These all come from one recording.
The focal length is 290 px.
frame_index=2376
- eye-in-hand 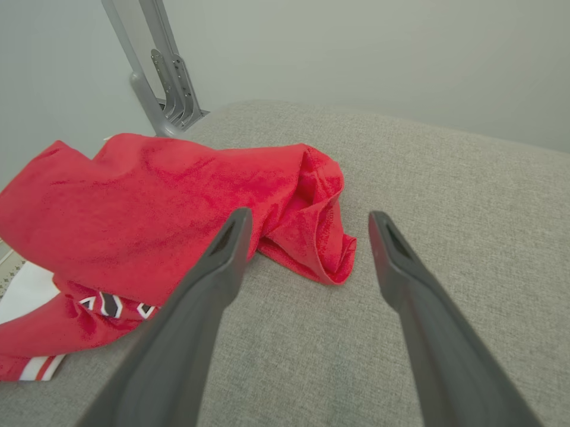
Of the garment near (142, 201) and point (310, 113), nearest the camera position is the garment near (142, 201).
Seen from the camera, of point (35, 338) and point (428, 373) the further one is point (35, 338).
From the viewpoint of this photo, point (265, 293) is 0.197 m away.
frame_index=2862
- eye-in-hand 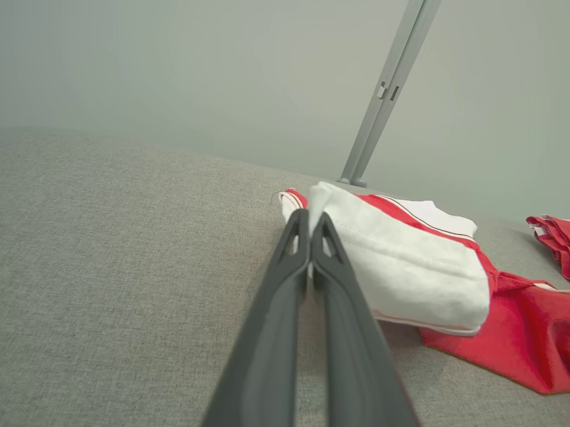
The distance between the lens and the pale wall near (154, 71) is 0.607 m.
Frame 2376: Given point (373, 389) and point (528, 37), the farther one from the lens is point (528, 37).
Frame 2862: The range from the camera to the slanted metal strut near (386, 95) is 0.669 m.
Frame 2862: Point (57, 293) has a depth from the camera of 0.191 m.
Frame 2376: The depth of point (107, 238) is 0.166 m.
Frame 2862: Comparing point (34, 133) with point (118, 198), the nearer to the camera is point (118, 198).
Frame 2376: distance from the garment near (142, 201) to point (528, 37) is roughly 0.584 m
